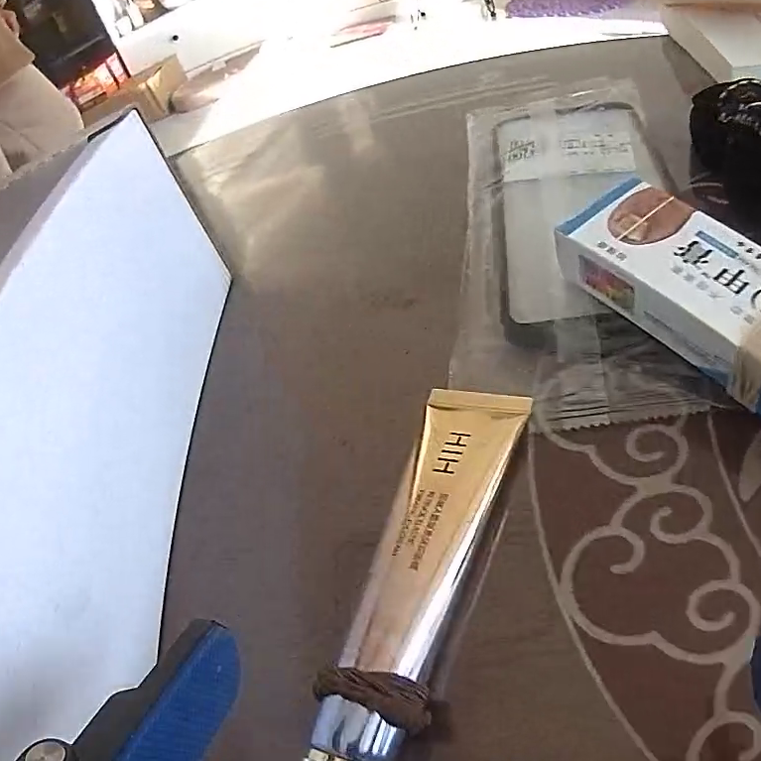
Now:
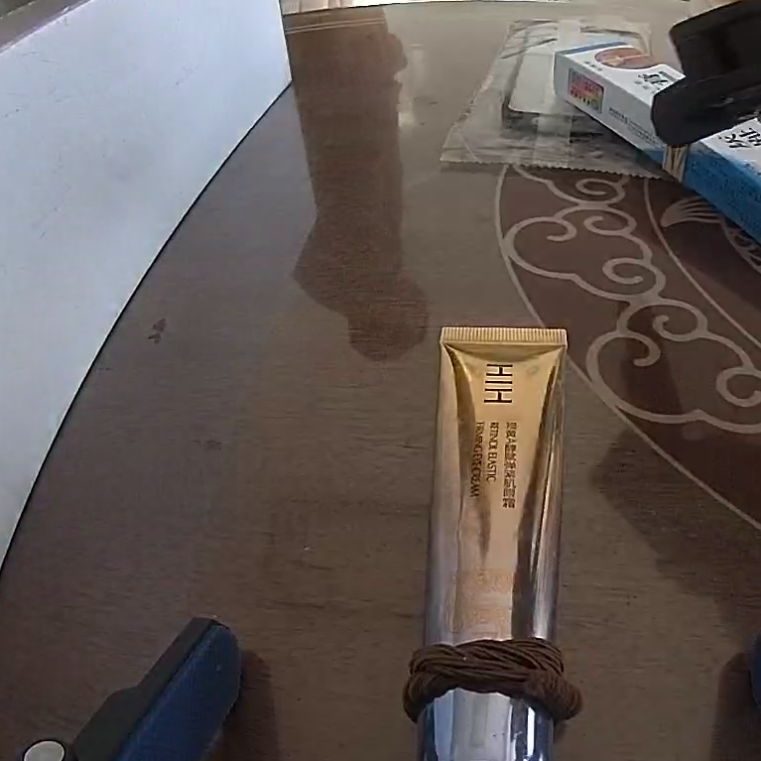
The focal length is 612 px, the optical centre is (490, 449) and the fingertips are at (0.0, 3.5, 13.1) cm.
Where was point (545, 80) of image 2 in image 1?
[545, 254]
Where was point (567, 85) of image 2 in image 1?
[579, 272]
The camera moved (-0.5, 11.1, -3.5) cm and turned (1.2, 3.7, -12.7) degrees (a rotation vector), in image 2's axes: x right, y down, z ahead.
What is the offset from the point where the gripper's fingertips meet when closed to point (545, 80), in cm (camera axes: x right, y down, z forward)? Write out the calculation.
In image 1: (545, 254)
Lens distortion: too large to triangulate
Depth ≈ 25.8 cm
Right of the camera ≈ 2.6 cm
Down from the camera ≈ -17.9 cm
Offset = (right, down, depth) - fingertips = (2.6, -17.9, 25.8) - (0.0, 3.5, 13.1) = (2.6, -21.4, 12.7) cm
Between the fingers? no
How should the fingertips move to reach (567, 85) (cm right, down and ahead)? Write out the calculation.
In image 1: (579, 272)
Lens distortion: too large to triangulate
Depth ≈ 23.1 cm
Right of the camera ≈ 3.3 cm
Down from the camera ≈ -15.8 cm
Offset = (right, down, depth) - fingertips = (3.3, -15.8, 23.1) - (0.0, 3.5, 13.1) = (3.3, -19.3, 10.0) cm
Between the fingers? no
